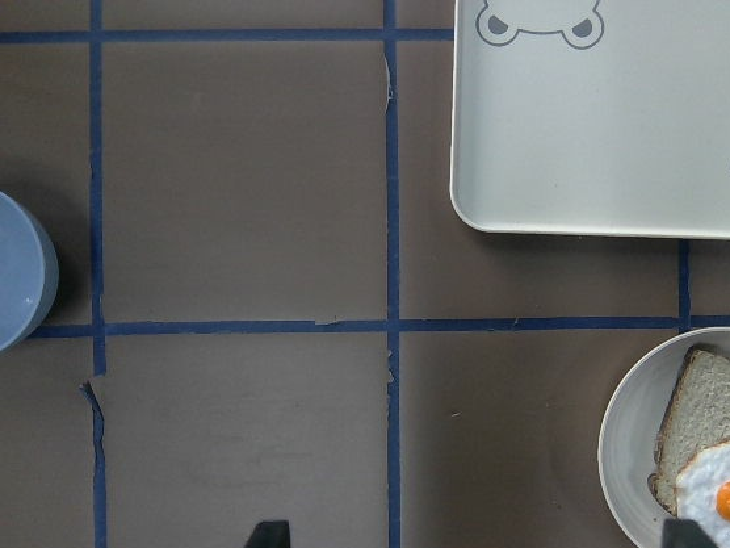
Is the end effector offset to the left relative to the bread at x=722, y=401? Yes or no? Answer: Yes
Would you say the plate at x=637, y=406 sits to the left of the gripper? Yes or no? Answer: No
